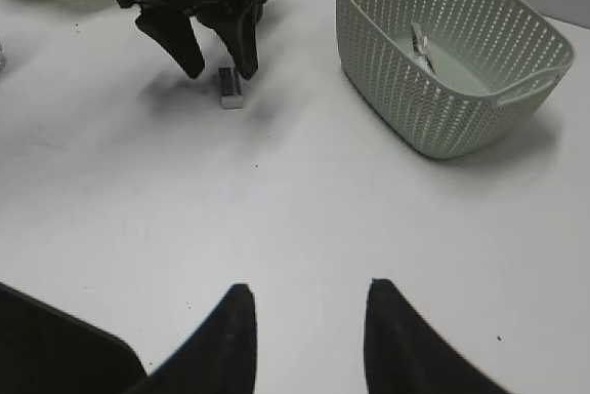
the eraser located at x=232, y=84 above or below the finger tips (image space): above
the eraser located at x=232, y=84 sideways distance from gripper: 72 mm to the left
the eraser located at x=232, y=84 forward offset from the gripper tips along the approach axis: 401 mm
